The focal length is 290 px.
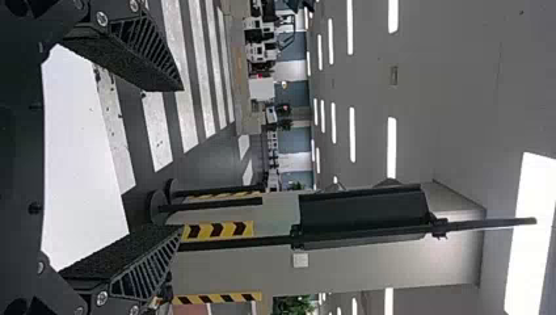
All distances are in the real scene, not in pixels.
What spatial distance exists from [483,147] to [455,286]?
143.7cm

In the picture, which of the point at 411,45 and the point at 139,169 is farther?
the point at 411,45

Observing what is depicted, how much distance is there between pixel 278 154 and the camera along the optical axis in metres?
13.18

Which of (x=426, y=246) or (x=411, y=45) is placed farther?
(x=411, y=45)

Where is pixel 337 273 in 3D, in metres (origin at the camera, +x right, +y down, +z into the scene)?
(0.469, 0.998, 2.414)

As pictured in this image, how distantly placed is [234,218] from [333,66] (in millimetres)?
6731

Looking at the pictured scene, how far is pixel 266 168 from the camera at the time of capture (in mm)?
13248

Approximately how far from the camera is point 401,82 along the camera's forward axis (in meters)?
3.69

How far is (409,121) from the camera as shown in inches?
139.30

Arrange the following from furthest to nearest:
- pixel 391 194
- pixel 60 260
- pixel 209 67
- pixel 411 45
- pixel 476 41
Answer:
pixel 209 67 > pixel 411 45 > pixel 476 41 > pixel 391 194 > pixel 60 260

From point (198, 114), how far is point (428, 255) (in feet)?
9.97

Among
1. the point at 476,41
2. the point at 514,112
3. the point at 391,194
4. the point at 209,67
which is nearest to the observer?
the point at 391,194

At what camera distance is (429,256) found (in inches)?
93.84

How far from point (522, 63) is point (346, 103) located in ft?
16.77

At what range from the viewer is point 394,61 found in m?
3.90

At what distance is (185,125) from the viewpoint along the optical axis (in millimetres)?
3236

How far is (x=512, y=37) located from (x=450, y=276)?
190.4 centimetres

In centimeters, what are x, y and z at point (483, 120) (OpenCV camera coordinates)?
(159.0, -28.7, 223.8)

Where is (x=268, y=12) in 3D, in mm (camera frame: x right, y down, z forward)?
(-467, -4689, 9242)

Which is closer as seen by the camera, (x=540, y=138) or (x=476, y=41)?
(x=540, y=138)

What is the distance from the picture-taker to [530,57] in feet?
5.82

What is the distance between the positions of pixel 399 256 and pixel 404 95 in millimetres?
2154

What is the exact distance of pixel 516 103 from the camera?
1906mm
